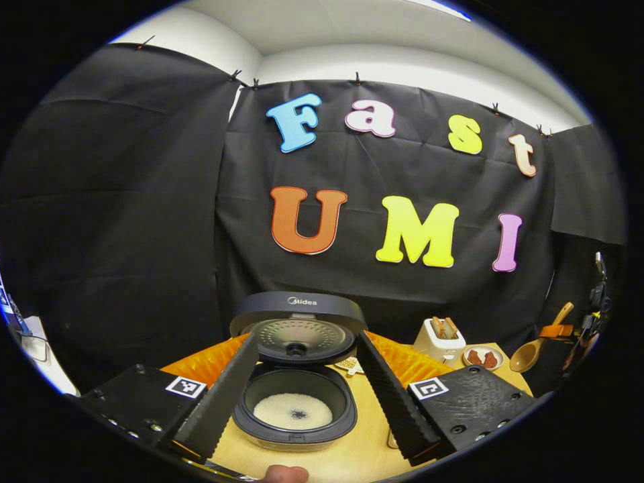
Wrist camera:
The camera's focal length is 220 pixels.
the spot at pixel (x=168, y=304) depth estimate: 67.1cm
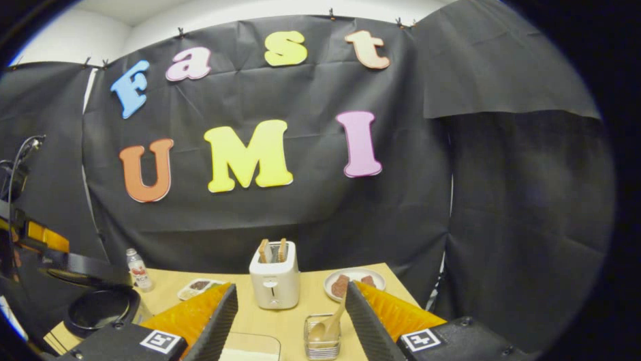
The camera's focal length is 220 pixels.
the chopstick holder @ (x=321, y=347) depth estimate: 31.1cm
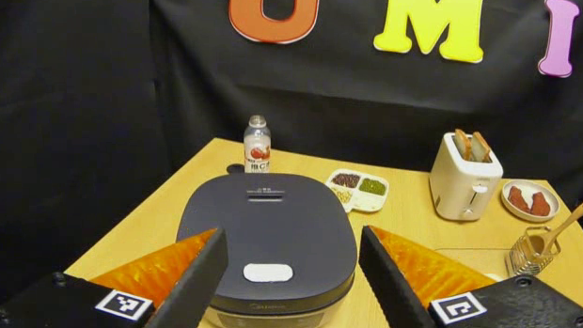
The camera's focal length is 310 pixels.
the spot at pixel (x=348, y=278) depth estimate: 27.9cm
